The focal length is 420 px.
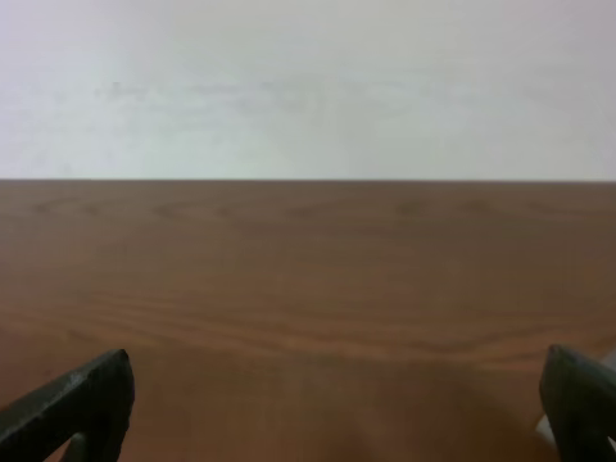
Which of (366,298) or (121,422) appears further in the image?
(366,298)

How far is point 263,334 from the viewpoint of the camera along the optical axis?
1.162 feet

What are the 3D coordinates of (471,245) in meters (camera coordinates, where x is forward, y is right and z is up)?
(0.435, 0.175, -0.016)

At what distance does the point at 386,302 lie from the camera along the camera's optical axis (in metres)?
0.374

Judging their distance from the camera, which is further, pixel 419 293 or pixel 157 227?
pixel 157 227

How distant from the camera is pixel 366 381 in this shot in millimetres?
302

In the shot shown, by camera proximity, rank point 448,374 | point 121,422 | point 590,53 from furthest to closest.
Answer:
point 590,53 → point 448,374 → point 121,422

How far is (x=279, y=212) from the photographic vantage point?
21.33 inches

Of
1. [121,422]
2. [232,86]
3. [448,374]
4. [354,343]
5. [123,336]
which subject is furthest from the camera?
[232,86]

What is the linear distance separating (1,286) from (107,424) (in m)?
0.456

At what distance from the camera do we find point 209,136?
616mm

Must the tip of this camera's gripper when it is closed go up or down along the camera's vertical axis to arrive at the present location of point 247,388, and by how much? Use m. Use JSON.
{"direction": "down", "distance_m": 0.081}

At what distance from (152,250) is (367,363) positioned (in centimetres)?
29.3

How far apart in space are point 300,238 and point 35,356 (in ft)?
0.883

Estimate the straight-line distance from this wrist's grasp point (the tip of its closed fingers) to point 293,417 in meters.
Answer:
0.210

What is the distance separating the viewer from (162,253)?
48.0 cm

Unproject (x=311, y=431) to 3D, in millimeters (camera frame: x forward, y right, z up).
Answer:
(272, 2, -131)

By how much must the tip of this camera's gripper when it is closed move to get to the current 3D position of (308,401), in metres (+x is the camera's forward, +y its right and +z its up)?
(0.198, -0.005, -0.085)

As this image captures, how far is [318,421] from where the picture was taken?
0.278 m

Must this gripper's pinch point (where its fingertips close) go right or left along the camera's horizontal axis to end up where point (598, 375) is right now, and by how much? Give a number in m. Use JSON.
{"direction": "right", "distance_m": 0.049}

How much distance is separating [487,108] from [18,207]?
66.7 cm

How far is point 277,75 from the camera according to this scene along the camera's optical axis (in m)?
0.550

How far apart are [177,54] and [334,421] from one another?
507 millimetres

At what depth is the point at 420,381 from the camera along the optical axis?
296 mm

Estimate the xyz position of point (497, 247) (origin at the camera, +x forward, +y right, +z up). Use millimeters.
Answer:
(430, 201, -17)

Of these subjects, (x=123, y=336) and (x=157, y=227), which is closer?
(x=123, y=336)

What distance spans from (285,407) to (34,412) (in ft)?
0.796
